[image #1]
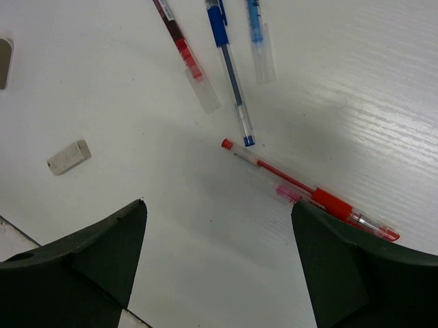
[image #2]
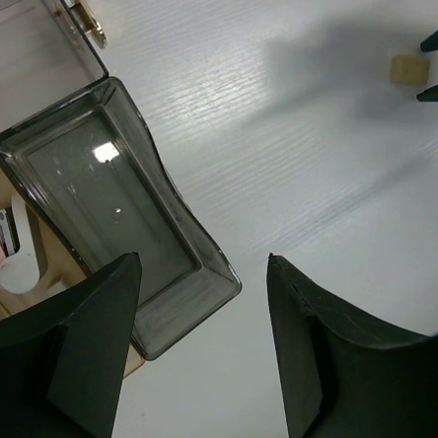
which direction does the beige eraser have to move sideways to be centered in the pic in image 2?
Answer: left
